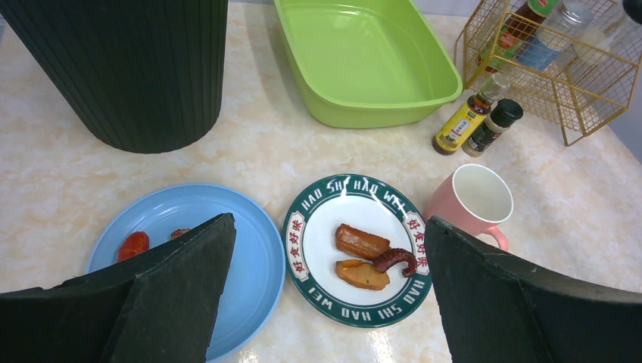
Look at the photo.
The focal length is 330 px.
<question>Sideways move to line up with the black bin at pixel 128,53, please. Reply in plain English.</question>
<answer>The side-to-side move that centers the gripper on the black bin is 17.7 cm left.</answer>
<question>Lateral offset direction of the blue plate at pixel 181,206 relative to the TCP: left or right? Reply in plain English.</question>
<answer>For alignment with the blue plate, the direction of travel is left.</answer>
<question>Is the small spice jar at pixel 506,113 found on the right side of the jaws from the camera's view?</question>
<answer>Yes</answer>
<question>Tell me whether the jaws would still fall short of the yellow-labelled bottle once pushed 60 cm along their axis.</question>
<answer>No</answer>
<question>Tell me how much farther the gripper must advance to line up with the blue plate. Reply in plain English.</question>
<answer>Only counting the approach direction, the blue plate is forward of the fingertip plane by 14.8 cm.</answer>
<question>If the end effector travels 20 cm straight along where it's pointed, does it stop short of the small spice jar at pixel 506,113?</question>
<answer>Yes</answer>
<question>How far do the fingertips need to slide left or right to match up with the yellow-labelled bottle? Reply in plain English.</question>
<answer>Laterally, the yellow-labelled bottle lies away from the gripper tips by 21.1 cm right.</answer>
